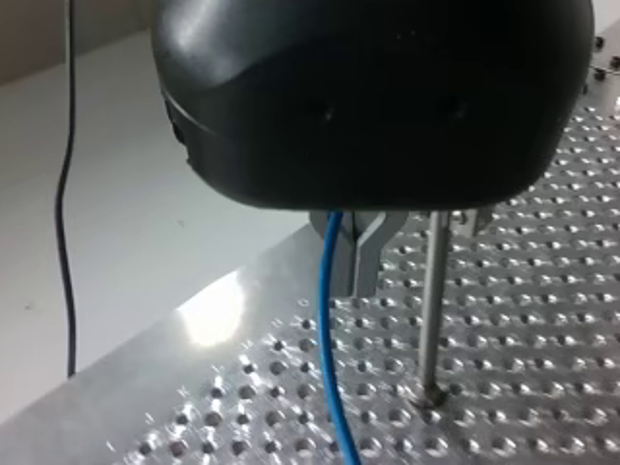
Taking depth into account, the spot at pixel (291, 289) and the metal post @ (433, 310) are 11.4 centimetres apart.
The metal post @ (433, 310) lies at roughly 23.5 centimetres from the camera.
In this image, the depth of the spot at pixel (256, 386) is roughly 28.3 centimetres.
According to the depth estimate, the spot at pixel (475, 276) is 33.0 centimetres from the camera.
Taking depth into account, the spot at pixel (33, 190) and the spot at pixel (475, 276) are 165.8 centimetres apart.
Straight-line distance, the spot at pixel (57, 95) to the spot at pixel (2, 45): 29.5 centimetres.
